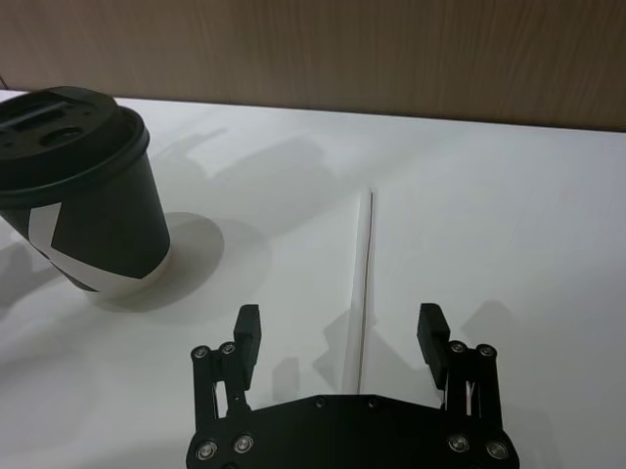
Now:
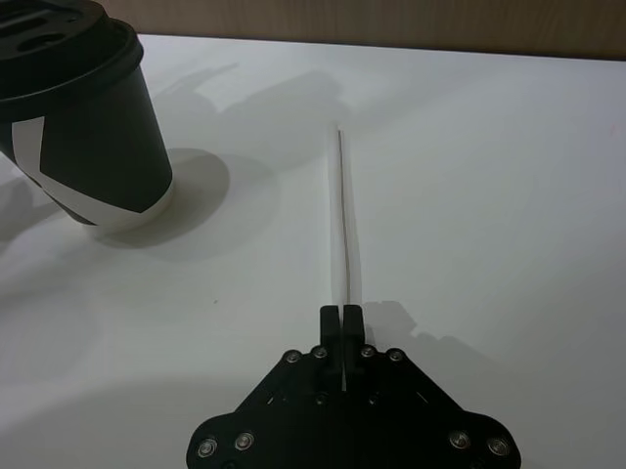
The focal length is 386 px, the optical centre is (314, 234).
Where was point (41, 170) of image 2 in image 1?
[52, 245]
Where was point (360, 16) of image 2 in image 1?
[339, 86]
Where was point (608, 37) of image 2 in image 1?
[556, 109]
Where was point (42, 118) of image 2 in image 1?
[59, 204]
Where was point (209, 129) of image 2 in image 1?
[203, 193]
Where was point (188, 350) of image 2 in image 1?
[189, 413]
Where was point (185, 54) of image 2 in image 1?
[177, 118]
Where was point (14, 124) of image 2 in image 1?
[33, 210]
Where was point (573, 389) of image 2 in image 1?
[545, 439]
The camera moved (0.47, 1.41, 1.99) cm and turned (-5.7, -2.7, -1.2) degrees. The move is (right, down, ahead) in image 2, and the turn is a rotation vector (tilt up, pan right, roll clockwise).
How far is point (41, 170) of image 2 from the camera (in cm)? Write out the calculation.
In image 1: (52, 245)
Lens distortion: small
Without the rotation = (52, 245) rotated by (5.7, 2.7, 1.2) degrees = (77, 202)
Disparity in x = 77 − 41 = 36 px
Pixels from centre = 77 − 314 = -237 px
Depth = (focal length × move right − pixels from centre × move ahead) / disparity = (386 × 0.47 − (-237) × 1.99) / 36 = (181.42 − (-471.63)) / 36 = 653.05 / 36 = 18.1 cm
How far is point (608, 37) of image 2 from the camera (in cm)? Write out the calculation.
In image 1: (556, 109)
Lens distortion: small
Without the rotation = (556, 109) rotated by (5.7, 2.7, 1.2) degrees = (595, 66)
Disparity in y = 66 − 37 = 29 px
Pixels from centre = 66 − 234 = -168 px
Depth = (focal length × move down − pixels from centre × move ahead) / disparity = (386 × 1.41 − (-168) × 1.99) / 29 = (544.26 − (-334.32)) / 29 = 878.58 / 29 = 30.3 cm
